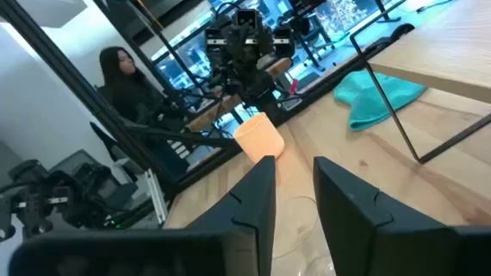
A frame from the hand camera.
1. For alignment with the cloth at <370, 103>, what lateral step should the arm take?
Options: 16.2 cm left | 16.2 cm right
16.2 cm right
2. From the tips of the fingers, how far forward along the approach axis is the cloth at <370, 103>?
Options: 39.0 cm | 26.0 cm | 58.5 cm
39.0 cm
